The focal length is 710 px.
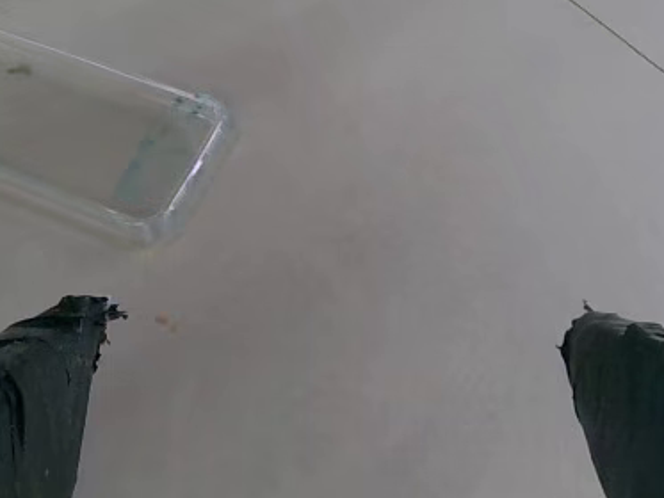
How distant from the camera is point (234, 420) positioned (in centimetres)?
19.7

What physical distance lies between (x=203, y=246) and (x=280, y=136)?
0.178 ft

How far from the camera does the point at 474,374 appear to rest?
0.711 ft

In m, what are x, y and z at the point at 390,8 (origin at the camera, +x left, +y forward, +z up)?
(-0.024, 0.302, 0.101)

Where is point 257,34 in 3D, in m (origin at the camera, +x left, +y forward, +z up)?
(0.030, 0.284, 0.086)

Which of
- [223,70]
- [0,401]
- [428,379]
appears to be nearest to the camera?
[0,401]

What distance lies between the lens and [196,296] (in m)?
0.218

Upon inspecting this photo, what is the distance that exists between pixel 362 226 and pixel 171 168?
69 mm

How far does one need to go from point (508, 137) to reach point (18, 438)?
0.761 feet

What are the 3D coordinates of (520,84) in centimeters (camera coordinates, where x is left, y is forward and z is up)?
(-7.3, 28.6, 6.4)

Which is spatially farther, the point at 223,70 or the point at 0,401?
the point at 223,70

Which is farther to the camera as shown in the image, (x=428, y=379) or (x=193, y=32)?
(x=193, y=32)

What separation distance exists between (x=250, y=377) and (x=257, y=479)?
30 mm

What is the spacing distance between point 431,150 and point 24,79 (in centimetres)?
15.4

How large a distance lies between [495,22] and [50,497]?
277 millimetres

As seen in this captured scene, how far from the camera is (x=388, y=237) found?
9.44 inches

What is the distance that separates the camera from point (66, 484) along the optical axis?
0.280ft

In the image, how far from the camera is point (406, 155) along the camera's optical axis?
0.852 feet

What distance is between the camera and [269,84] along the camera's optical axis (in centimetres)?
27.0

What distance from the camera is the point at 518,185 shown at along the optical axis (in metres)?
0.258

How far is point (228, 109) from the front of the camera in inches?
10.27

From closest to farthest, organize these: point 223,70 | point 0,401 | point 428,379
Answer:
point 0,401 → point 428,379 → point 223,70

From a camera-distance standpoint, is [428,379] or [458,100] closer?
[428,379]
